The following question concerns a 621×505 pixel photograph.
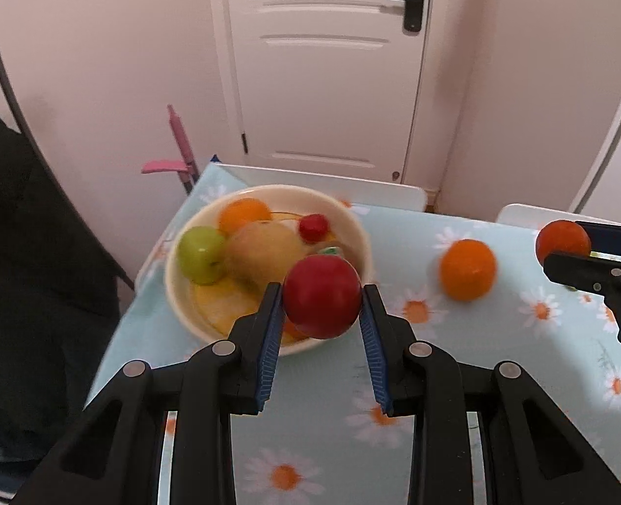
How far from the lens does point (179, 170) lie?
0.509 meters

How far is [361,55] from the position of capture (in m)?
0.922

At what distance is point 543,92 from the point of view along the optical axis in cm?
41.2

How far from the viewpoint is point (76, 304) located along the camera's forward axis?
1.339ft

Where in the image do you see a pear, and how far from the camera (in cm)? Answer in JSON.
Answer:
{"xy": [264, 253], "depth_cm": 23.1}

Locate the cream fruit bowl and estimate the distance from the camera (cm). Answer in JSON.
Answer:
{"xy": [354, 223], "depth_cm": 30.3}

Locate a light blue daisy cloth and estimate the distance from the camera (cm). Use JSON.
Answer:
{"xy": [325, 444], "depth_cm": 20.5}

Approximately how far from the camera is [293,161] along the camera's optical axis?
138.7 cm

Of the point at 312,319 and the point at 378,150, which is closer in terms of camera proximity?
the point at 312,319

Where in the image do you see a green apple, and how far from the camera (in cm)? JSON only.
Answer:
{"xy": [199, 254], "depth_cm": 26.2}

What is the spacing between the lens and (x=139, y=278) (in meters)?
0.258

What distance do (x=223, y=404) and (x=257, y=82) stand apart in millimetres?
1270

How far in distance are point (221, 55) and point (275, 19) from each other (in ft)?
0.892

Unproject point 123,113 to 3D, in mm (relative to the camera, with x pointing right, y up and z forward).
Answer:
(-515, 357, 644)

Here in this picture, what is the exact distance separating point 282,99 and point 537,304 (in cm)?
117.7

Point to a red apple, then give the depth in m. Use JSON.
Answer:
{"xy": [322, 296], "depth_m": 0.107}

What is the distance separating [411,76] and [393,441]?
113.2cm

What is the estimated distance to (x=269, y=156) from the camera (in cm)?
139.3

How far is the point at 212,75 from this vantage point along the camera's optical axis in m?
1.014

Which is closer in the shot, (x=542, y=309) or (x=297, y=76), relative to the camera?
(x=542, y=309)

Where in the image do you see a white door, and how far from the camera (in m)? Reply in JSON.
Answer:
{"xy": [325, 42], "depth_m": 0.912}

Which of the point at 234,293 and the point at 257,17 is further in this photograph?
the point at 257,17

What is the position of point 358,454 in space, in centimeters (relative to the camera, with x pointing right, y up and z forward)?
(3.5, -16.1, 19.8)
